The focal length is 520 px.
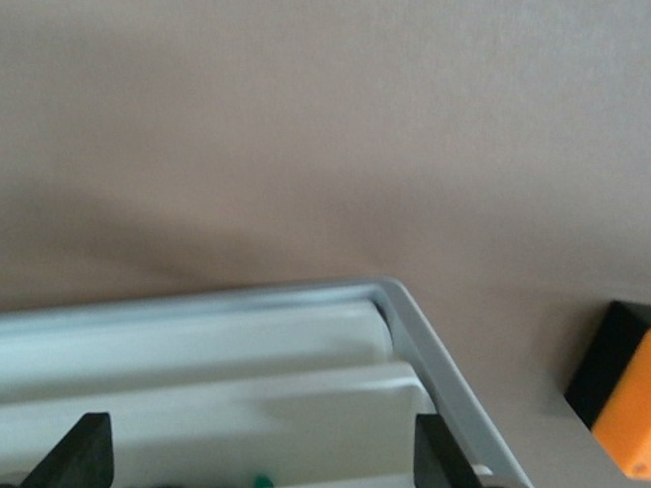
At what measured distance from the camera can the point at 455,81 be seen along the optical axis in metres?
0.25

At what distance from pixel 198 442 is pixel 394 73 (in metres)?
0.19

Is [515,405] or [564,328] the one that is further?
[515,405]

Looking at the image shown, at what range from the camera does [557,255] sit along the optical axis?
298 mm

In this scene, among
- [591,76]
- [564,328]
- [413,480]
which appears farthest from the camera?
[564,328]

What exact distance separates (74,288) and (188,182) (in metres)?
0.09

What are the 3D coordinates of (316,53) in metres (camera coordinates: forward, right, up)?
(0.238, -0.005, 0.088)

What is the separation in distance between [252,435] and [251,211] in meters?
0.11

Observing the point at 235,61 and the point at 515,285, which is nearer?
the point at 235,61

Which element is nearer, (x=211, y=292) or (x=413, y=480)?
(x=413, y=480)

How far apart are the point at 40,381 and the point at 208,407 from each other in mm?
126

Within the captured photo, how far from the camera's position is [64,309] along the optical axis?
0.27m

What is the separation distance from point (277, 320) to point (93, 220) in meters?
0.11

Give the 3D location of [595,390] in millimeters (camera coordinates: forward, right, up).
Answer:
(317, 163, -89)

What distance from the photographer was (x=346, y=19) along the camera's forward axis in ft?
0.77

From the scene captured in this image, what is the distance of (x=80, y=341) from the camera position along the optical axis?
0.849ft

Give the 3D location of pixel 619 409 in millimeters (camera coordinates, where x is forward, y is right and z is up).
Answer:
(299, 167, -94)

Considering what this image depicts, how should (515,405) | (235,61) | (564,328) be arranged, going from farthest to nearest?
(515,405) → (564,328) → (235,61)

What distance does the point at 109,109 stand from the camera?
0.775ft

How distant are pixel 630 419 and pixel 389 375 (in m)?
0.17

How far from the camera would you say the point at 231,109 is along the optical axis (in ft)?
0.80

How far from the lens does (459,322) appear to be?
1.015ft

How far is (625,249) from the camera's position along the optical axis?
0.992ft
